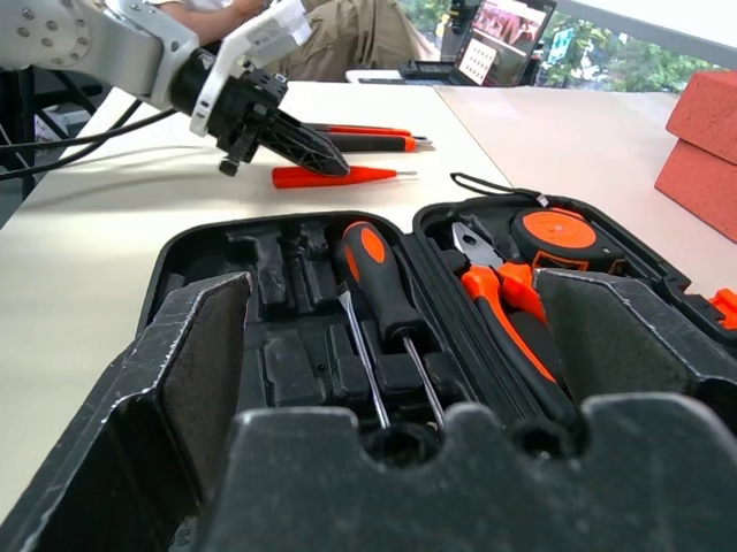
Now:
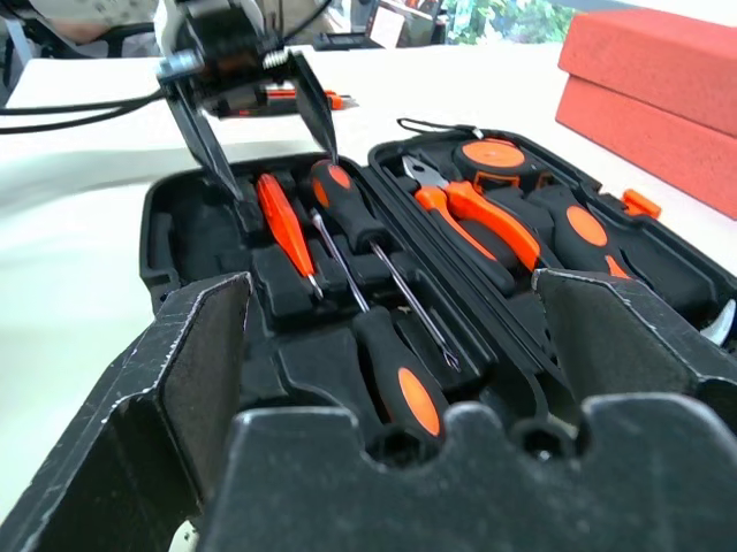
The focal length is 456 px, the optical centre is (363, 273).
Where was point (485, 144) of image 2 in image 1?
[550, 215]
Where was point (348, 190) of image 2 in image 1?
[381, 265]
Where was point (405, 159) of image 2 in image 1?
[455, 226]
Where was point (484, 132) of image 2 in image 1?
[549, 200]
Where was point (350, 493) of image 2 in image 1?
on the gripper
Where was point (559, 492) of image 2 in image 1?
on the gripper
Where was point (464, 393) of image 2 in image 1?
out of view
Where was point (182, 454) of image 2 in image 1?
on the gripper
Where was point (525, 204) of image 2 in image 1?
hidden
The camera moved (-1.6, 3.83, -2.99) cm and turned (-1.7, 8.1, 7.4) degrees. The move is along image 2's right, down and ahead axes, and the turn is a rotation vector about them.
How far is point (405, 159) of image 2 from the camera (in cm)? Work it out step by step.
Same point in image 1: (455, 226)
Lens distortion: small
With the camera's turn undone = (455, 226) rotated by (1.7, -8.1, -7.4) degrees = (382, 206)
Shift in y = 206 - 159 = 47 px
Pixels from centre = 206 - 273 = -67 px
Depth = (focal length × move down - pixels from centre × move ahead) / shift = (456 × 3.83 - (-67) × (-2.99)) / 47 = (1746.48 - 200.33) / 47 = 1546.15 / 47 = 32.9 cm
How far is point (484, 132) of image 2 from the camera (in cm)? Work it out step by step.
Same point in image 1: (549, 200)
Lens distortion: small
With the camera's turn undone = (549, 200) rotated by (1.7, -8.1, -7.4) degrees = (467, 171)
Shift in y = 171 - 132 = 39 px
Pixels from centre = 171 - 273 = -102 px
Depth = (focal length × move down - pixels from centre × move ahead) / shift = (456 × 3.83 - (-102) × (-2.99)) / 39 = (1746.48 - 304.98) / 39 = 1441.5 / 39 = 37.0 cm
